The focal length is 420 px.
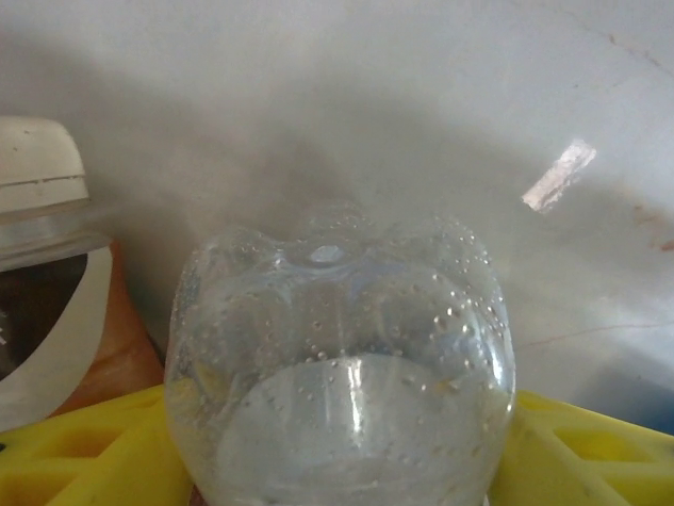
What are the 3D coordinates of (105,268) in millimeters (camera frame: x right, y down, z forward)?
(-51, 4, 91)

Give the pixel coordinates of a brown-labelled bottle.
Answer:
[38,275]

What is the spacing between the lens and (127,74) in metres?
0.094

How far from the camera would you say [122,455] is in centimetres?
6.1

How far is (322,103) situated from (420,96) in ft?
0.070

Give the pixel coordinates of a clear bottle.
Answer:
[337,360]

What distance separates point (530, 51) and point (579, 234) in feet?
0.143

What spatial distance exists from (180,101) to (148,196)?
2.5 cm

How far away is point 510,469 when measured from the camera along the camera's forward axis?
0.248ft

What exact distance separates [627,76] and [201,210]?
0.326 ft

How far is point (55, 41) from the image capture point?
0.092 metres

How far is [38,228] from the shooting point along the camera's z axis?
0.270 ft

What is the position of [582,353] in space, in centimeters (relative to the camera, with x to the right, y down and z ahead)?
(6.6, 2.7, 11.2)

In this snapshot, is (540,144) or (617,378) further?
(617,378)

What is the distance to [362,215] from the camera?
10.2 centimetres

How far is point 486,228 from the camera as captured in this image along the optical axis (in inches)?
3.98

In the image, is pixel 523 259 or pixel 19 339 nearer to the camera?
pixel 19 339

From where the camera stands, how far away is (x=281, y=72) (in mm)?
91
